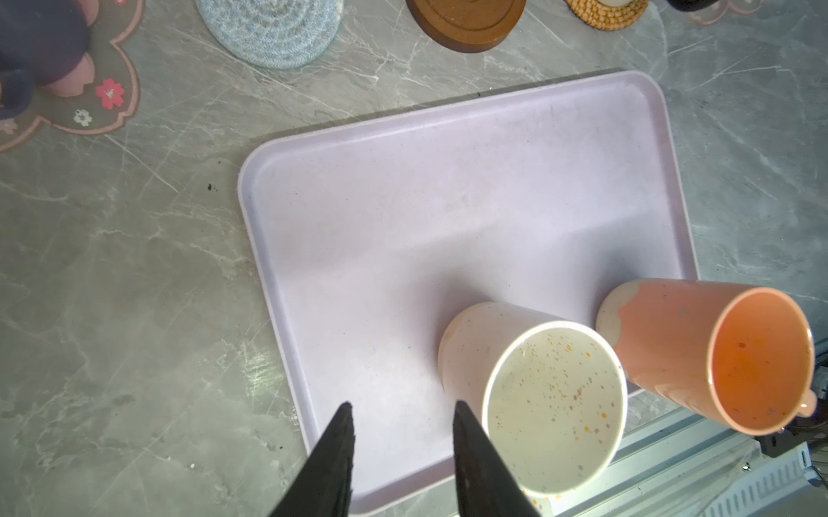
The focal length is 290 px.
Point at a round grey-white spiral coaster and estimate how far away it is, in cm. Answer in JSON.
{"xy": [274, 33], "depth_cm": 21.4}
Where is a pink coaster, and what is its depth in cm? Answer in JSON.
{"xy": [87, 103], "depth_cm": 19.5}
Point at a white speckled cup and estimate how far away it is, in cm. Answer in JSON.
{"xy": [533, 369], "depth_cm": 23.6}
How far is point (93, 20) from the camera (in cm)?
19.6
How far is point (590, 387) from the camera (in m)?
0.18
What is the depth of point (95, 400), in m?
0.20
